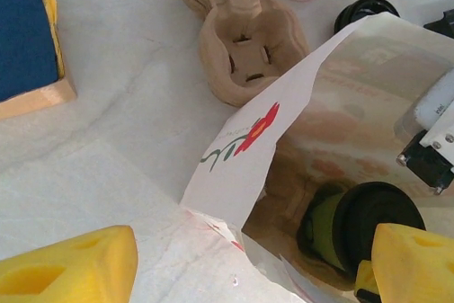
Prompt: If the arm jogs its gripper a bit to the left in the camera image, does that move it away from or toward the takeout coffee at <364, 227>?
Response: Away from.

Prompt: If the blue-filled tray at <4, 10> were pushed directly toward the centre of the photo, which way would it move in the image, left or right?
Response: Right.

